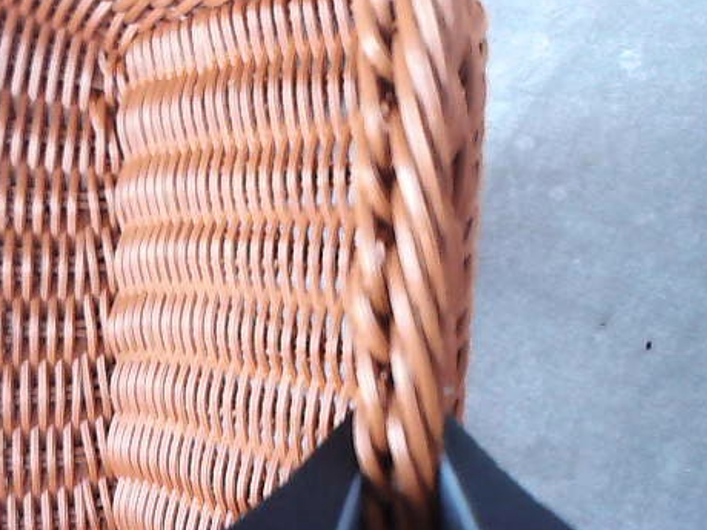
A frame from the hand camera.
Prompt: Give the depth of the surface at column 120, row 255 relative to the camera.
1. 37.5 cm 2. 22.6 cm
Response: 2.

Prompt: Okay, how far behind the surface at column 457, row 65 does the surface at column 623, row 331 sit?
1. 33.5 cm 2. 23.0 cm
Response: 2.

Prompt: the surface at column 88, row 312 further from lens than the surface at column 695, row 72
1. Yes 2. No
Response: 2.

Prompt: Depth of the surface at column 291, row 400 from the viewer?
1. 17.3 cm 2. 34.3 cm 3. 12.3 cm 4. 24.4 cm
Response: 1.

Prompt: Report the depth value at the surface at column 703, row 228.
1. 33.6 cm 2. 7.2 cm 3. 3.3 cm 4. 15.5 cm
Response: 1.

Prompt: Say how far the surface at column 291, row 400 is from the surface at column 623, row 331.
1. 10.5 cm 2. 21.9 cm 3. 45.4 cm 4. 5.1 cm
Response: 2.

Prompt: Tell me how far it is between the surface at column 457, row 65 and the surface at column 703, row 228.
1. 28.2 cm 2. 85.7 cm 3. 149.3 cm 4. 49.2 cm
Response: 1.

